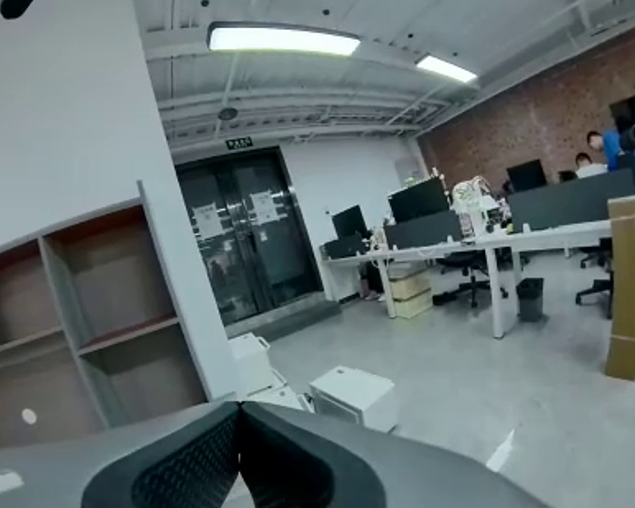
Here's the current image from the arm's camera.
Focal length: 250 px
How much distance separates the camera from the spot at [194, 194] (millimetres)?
about 3243 millimetres
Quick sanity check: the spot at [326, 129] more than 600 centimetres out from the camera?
no
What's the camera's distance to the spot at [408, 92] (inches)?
about 150.2 inches
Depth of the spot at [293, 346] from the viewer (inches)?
about 109.2 inches
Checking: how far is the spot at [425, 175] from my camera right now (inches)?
about 208.8 inches
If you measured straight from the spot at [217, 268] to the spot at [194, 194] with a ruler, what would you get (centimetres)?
about 113.5 centimetres
